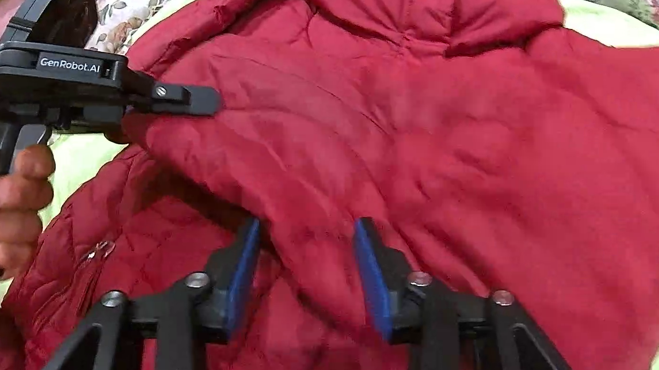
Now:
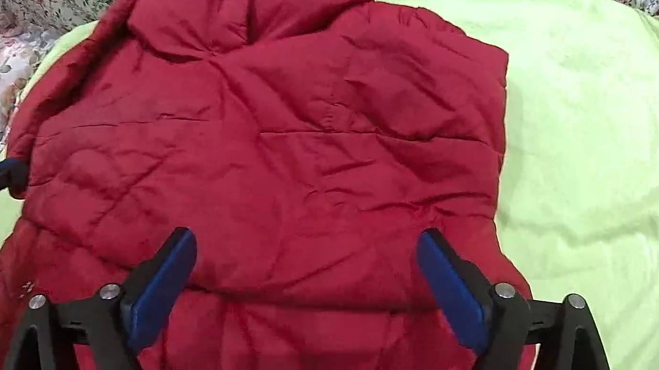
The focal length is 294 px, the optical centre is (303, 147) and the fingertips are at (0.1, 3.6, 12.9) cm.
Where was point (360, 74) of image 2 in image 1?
[586, 109]
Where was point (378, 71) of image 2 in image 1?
[602, 110]
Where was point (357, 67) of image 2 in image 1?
[582, 100]
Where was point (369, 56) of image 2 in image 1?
[590, 91]
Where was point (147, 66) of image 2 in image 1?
[318, 31]
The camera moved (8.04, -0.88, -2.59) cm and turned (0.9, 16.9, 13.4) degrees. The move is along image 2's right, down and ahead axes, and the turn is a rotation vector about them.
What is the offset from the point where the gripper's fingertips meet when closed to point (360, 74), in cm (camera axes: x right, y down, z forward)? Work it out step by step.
In image 1: (586, 109)
Lens distortion: too large to triangulate
Estimated depth: about 16.4 cm
Right of the camera: about 3.3 cm
Down from the camera: about -4.2 cm
From the fingertips = (right, down, depth) - fingertips = (3.3, -4.2, 16.4) - (0.1, 3.6, 12.9) = (3.2, -7.8, 3.5) cm
Is that point where the fingertips would close? no
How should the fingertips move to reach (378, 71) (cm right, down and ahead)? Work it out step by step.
In image 1: (602, 110)
Lens distortion: too large to triangulate
Estimated depth: about 16.2 cm
Right of the camera: about 4.3 cm
Down from the camera: about -4.4 cm
From the fingertips = (right, down, depth) - fingertips = (4.3, -4.4, 16.2) - (0.1, 3.6, 12.9) = (4.2, -8.0, 3.3) cm
Is that point where the fingertips would close? no
